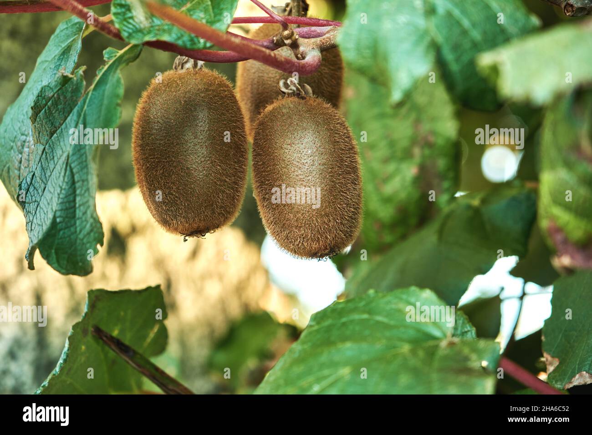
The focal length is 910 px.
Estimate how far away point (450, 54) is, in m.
0.30
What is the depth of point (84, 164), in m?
0.38
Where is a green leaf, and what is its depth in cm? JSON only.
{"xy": [384, 351], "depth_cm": 32.9}
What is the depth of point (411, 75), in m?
0.28
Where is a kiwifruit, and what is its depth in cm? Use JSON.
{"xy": [190, 151], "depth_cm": 38.1}
